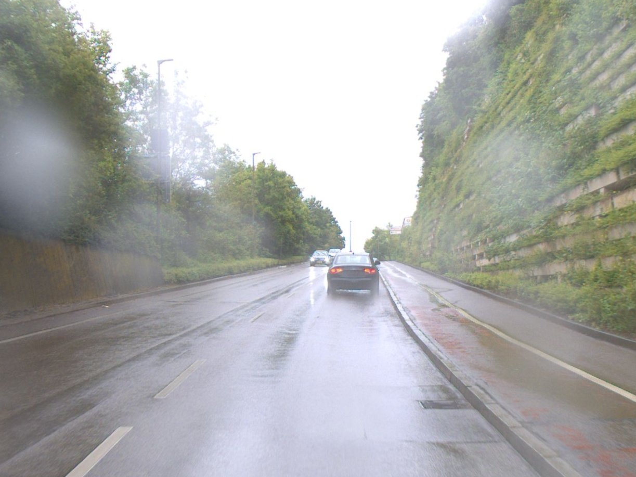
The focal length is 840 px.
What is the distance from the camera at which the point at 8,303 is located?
56.3 feet

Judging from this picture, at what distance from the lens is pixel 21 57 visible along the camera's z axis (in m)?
14.1

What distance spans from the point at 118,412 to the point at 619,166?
12.8 metres

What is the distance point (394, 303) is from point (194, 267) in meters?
14.3

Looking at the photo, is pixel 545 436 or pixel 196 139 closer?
pixel 545 436

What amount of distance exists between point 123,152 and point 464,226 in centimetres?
2026

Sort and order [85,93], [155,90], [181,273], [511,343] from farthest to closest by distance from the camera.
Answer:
[155,90] > [181,273] > [85,93] > [511,343]

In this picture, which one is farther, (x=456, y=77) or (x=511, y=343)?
(x=456, y=77)

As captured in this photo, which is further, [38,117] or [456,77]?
[456,77]

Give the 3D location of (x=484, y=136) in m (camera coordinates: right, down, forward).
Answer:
(9.11, -5.31, 45.87)

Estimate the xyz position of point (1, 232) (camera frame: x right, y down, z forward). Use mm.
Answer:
(-6607, -113, 17600)

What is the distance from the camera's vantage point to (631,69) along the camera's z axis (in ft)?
67.7

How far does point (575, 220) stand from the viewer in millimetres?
20508

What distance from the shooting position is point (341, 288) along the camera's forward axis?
2748cm

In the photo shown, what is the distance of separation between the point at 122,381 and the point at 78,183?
14515 millimetres

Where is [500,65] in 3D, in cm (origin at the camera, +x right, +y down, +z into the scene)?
(1044, -943, 4808)

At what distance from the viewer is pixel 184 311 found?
19762mm

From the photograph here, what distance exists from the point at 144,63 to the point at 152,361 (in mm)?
30232

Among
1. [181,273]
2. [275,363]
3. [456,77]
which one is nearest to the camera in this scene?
[275,363]

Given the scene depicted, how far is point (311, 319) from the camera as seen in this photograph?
59.6ft

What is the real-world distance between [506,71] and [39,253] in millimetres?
32521

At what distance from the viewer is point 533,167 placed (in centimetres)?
2473

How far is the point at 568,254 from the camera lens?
20.1 metres
